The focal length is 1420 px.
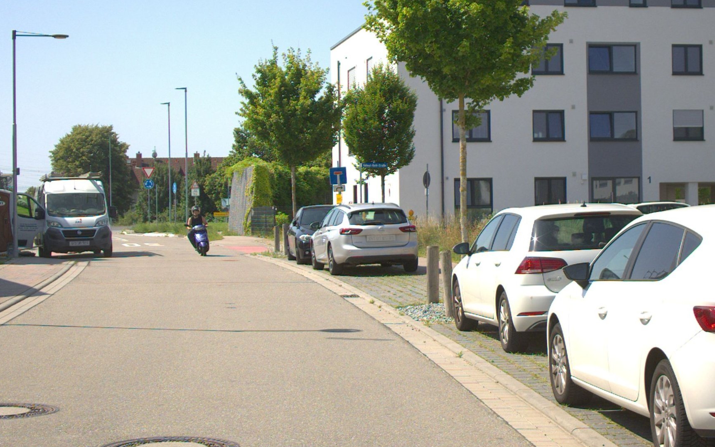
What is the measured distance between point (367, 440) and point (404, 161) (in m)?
41.5

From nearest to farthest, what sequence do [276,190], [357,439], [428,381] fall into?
1. [357,439]
2. [428,381]
3. [276,190]

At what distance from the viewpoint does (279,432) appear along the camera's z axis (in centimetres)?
946

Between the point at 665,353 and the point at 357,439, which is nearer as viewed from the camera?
the point at 665,353

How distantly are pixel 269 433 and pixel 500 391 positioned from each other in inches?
110

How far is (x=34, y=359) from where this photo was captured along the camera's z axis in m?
13.8

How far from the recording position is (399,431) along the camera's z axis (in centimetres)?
956

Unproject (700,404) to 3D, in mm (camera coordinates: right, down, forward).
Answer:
(1780, 934, 7410)

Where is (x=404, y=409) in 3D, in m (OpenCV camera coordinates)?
(0.35, 1.37, 10.57)

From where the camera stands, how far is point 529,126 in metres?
60.5

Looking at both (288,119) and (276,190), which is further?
(276,190)

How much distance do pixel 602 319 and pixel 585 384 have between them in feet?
2.66

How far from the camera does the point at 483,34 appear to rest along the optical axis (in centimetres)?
1869

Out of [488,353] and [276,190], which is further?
[276,190]

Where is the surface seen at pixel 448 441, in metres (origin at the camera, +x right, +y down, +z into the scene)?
(0.59, 1.41, 9.29)

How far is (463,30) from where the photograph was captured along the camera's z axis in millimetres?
19406

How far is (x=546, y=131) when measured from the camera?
60610 millimetres

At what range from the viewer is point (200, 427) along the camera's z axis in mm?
9670

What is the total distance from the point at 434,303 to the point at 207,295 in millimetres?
4706

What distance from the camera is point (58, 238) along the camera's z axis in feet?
146

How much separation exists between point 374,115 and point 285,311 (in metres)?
29.9

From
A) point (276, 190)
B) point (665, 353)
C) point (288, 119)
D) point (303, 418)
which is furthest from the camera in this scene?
point (276, 190)

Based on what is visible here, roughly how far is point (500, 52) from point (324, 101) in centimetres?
2317
